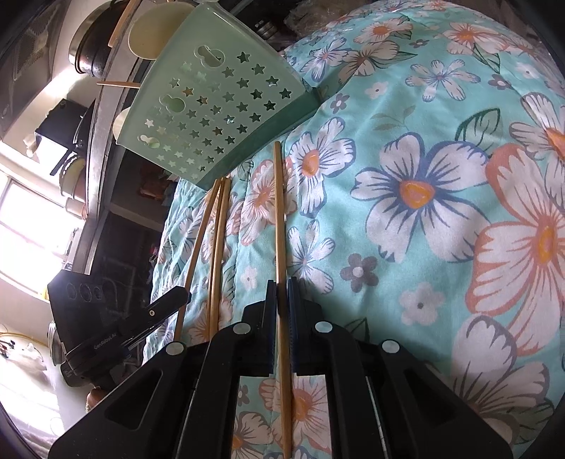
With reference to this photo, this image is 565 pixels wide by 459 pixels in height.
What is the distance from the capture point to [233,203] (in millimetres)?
208

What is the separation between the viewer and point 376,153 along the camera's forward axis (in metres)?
0.10

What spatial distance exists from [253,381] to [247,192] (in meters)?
0.15

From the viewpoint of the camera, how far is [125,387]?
42 millimetres

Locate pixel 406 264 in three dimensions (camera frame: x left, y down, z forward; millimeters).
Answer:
(-52, 13, 77)

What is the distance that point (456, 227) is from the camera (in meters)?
0.06

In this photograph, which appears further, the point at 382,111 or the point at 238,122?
the point at 238,122

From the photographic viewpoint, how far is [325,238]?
11.3 centimetres

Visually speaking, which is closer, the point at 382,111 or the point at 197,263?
the point at 382,111

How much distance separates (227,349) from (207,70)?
0.633 feet

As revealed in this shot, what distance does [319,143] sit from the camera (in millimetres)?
139

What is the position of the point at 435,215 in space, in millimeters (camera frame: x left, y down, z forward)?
(-64, -7, 72)

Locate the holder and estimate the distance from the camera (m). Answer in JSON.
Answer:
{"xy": [219, 105], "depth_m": 0.168}

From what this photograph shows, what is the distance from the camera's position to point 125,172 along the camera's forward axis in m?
0.88

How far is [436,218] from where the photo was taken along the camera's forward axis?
0.07m

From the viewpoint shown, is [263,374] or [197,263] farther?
[197,263]

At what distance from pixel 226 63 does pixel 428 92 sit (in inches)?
5.85

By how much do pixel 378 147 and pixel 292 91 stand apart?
10.4cm
